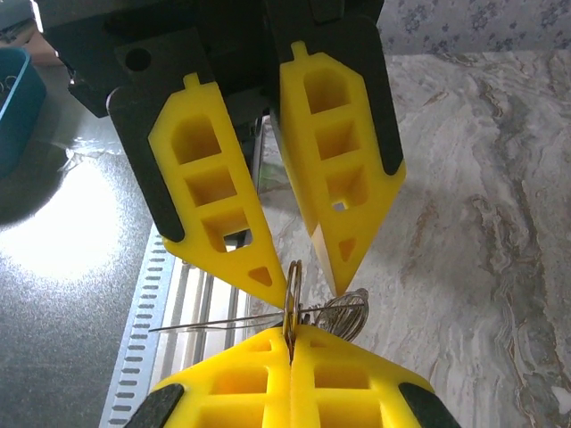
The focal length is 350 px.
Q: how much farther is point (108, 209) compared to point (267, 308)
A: 84mm
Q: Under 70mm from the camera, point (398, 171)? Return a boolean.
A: false
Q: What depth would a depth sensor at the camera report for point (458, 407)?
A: 309mm
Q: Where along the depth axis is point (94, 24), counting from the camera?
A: 82mm
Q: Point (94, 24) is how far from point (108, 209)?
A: 416mm
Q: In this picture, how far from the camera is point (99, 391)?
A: 334mm
